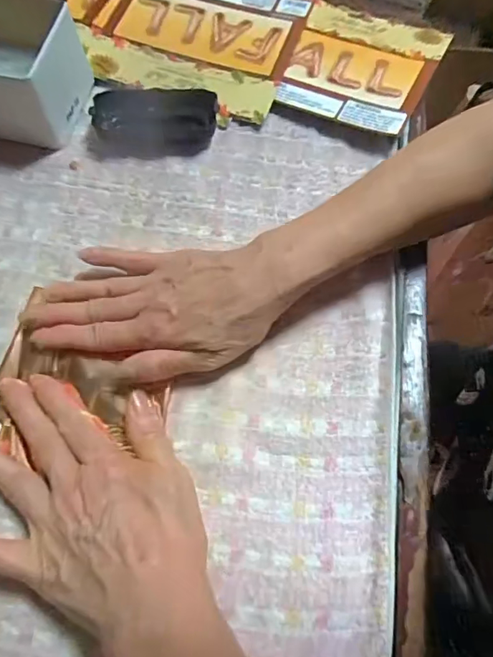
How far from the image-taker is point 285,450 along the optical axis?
32.8cm

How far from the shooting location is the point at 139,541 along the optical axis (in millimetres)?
263

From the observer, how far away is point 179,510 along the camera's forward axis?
28.2 centimetres

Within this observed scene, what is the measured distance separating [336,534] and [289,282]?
16.3cm

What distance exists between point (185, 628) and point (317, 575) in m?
0.093

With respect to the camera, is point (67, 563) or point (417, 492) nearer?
point (67, 563)

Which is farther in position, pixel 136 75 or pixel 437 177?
pixel 136 75

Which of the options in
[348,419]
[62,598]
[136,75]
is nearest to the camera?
[62,598]

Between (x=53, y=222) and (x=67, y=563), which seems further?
(x=53, y=222)

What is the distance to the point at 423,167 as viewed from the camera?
31.3 centimetres

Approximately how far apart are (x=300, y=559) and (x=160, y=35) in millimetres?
475

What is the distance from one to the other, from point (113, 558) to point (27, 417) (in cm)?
11.8

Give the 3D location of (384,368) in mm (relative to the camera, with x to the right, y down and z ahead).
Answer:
(101, 28, 346)

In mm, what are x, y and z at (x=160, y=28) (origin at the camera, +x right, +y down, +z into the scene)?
(-86, -301, 458)

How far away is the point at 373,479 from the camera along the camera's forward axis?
0.317m

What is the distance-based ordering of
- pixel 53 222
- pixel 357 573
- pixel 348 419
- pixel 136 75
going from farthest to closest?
pixel 136 75, pixel 53 222, pixel 348 419, pixel 357 573

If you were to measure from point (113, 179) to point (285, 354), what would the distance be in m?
0.217

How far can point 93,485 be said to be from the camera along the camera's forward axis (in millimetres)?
287

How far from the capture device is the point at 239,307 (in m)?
0.312

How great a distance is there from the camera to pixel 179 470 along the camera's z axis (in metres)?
0.303

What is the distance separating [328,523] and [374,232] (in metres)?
0.191

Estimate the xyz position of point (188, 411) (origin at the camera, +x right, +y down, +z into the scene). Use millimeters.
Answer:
(-41, 58, 341)

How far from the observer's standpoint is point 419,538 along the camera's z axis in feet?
0.970
